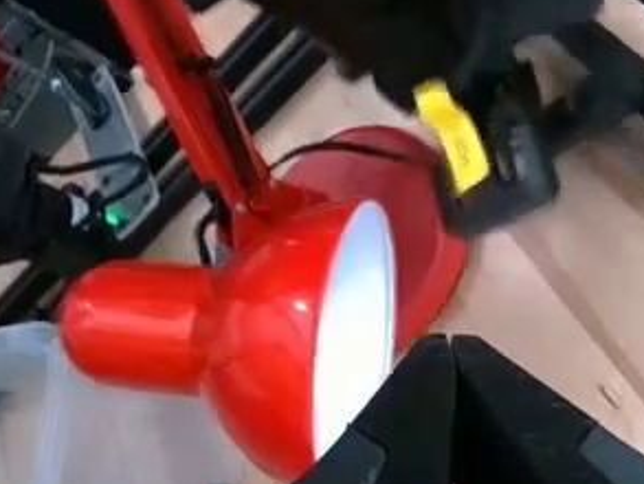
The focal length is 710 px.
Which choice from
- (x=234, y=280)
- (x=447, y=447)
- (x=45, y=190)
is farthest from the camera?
(x=45, y=190)

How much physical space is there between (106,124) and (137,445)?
273mm

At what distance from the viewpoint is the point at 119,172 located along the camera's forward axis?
597 millimetres

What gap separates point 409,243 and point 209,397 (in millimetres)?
165

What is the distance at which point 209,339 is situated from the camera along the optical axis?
26.7cm

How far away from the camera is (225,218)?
0.340 m

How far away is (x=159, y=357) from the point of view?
282mm

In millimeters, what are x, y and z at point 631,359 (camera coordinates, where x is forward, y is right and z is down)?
(332, 150, 57)

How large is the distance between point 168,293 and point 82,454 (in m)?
0.327

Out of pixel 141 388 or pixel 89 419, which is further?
pixel 89 419

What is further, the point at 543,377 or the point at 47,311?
the point at 47,311

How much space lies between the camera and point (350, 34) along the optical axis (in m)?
0.292

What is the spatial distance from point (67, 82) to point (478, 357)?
25.98 inches

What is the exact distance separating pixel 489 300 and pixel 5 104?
2.138 metres

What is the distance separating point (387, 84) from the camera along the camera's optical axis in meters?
0.322

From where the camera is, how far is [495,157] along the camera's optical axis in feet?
1.022

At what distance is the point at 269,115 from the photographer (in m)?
0.547

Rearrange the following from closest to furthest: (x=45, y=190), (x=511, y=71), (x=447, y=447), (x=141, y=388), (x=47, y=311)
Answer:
(x=447, y=447)
(x=141, y=388)
(x=511, y=71)
(x=45, y=190)
(x=47, y=311)

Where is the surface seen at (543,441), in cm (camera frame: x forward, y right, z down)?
(6.8, 2.2, 2.0)

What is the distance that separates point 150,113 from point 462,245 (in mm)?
346

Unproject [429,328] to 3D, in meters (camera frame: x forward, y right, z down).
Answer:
(0.408, 0.063, 0.050)

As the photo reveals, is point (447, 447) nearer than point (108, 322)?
Yes

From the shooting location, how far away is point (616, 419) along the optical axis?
32.8cm
